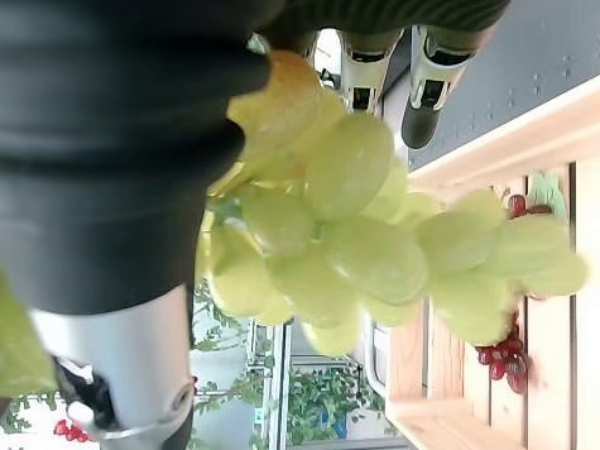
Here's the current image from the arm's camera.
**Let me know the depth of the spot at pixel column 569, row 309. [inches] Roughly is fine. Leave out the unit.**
17

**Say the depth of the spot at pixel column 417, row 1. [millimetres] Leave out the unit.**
84

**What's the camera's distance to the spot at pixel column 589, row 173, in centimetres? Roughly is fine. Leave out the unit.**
44

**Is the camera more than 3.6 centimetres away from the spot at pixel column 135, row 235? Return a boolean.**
true

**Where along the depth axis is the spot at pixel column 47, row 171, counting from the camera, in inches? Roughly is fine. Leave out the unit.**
2

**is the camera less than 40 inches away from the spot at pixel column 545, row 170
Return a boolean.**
true

